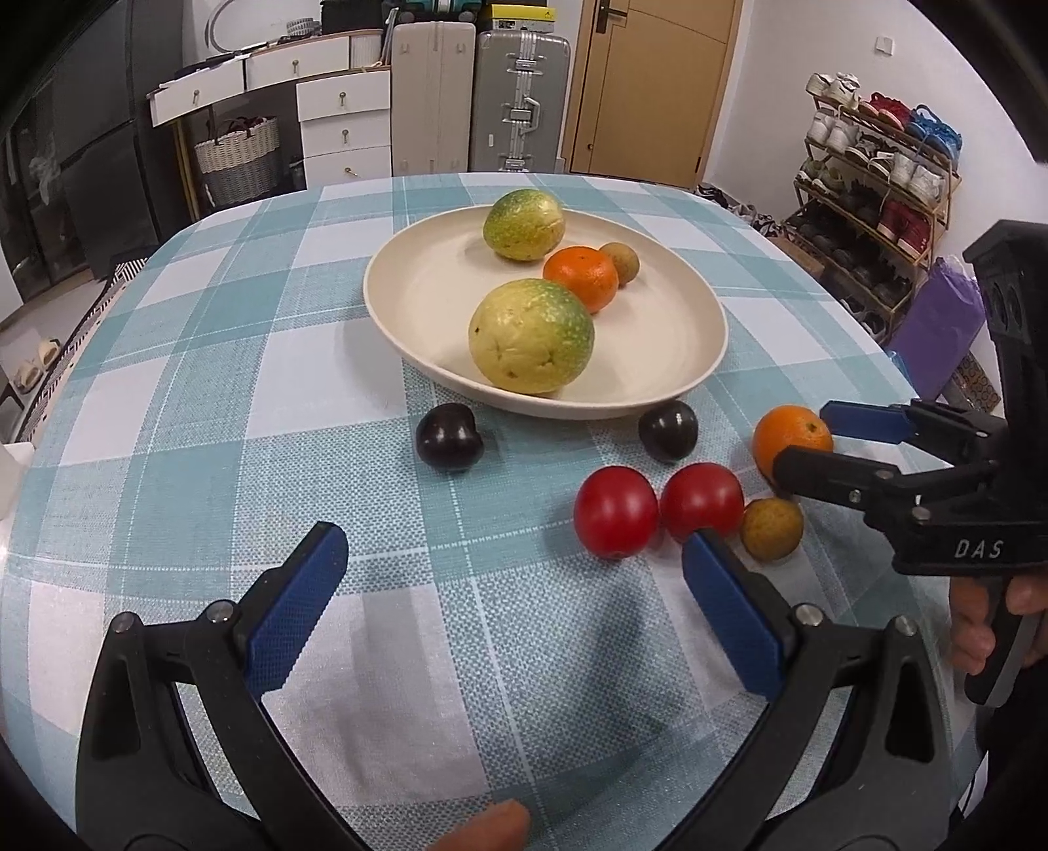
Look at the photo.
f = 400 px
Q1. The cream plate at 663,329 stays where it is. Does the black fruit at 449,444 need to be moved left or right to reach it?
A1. right

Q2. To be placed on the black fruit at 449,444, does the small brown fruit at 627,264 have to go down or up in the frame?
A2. down

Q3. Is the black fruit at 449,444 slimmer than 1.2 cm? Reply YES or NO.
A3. NO

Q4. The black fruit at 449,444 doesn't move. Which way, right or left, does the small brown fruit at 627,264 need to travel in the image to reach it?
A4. left

